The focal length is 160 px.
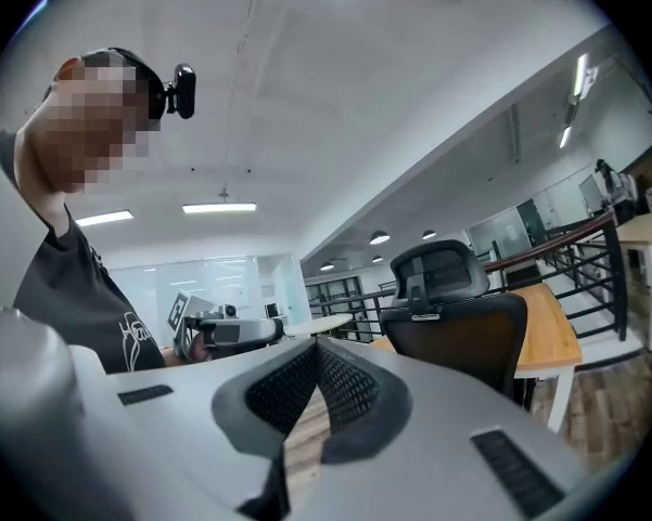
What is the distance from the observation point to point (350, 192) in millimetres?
2372

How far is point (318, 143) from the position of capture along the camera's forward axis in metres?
2.480

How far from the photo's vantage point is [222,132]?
182.7 cm

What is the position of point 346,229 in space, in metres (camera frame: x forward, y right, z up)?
(2.765, 0.354, 0.537)

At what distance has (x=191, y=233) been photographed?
292.9 centimetres

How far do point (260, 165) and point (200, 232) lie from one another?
6.518 feet

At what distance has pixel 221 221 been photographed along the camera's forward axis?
330.8 cm

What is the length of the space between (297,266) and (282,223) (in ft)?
3.890

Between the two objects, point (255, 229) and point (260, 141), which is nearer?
point (260, 141)

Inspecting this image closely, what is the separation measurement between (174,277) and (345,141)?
162.16 inches

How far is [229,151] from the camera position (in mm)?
2157

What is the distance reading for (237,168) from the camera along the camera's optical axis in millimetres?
2512

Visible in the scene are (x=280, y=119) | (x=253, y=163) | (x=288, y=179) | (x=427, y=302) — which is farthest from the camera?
(x=288, y=179)

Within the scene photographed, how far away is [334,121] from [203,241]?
11.342 feet

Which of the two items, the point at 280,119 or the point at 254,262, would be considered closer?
the point at 280,119

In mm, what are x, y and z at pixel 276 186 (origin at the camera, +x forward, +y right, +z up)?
(3192, -1050, 1559)

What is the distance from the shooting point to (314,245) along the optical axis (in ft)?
11.144

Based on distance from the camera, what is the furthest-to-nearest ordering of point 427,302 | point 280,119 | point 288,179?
point 288,179 → point 280,119 → point 427,302

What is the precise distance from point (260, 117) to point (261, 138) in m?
0.352

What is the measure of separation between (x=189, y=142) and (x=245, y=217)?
80.21 inches

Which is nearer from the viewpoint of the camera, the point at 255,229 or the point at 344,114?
the point at 344,114

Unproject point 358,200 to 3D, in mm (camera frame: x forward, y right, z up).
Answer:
(2216, 463, 841)

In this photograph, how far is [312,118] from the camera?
203.3 cm
